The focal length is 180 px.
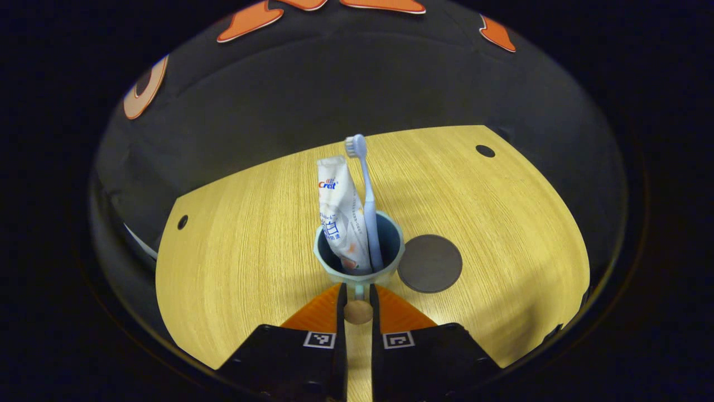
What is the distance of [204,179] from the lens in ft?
1.243

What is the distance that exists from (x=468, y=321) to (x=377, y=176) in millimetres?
328

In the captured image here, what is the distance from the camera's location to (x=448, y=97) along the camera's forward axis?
1.110 ft

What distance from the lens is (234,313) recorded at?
0.620 feet

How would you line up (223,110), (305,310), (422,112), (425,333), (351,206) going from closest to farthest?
(425,333)
(305,310)
(351,206)
(223,110)
(422,112)

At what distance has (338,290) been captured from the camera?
5.03 inches

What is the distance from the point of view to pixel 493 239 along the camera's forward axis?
22.7 centimetres

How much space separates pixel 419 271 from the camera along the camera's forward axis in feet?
0.712

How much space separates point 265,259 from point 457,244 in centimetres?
30.6

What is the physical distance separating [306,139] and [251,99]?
174 millimetres

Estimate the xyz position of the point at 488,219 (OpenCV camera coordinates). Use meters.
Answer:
(0.235, 0.027, 0.252)

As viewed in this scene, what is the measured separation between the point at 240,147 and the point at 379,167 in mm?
335

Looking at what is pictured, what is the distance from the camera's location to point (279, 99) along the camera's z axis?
0.273 metres

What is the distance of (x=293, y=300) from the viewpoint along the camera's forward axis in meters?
0.209

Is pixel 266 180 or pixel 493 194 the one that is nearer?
pixel 493 194

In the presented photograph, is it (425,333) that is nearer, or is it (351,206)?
(425,333)

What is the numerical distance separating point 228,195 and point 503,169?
2.291 ft

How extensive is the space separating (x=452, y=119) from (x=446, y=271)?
0.460m

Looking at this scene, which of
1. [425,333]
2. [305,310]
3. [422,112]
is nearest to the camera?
[425,333]

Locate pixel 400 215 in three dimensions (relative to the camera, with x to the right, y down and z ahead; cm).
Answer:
(7.1, 1.7, 28.1)

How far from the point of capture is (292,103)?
0.290m

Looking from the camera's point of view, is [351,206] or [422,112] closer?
[351,206]

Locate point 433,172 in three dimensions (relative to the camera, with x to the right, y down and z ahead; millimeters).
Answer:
(157, -77, 336)
